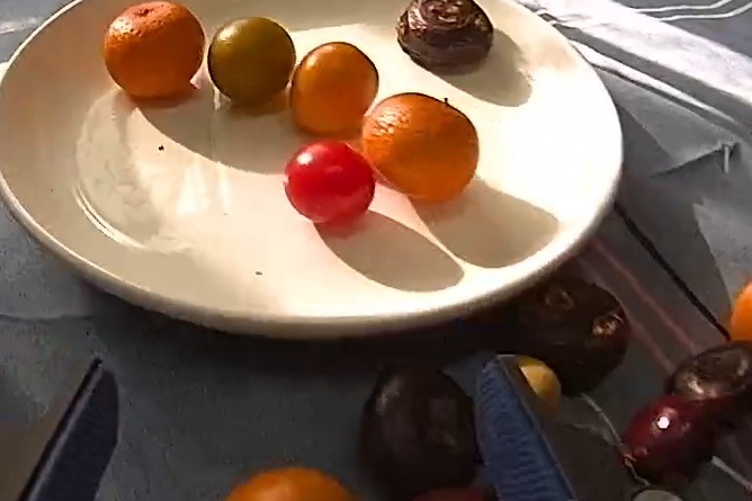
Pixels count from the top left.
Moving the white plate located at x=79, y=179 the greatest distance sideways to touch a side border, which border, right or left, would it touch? Right
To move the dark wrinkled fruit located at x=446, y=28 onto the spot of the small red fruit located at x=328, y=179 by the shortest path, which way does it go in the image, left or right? Left
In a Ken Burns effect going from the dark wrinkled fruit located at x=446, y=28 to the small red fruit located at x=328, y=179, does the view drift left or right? Left
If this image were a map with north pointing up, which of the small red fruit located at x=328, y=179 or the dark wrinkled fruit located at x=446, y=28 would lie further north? The dark wrinkled fruit
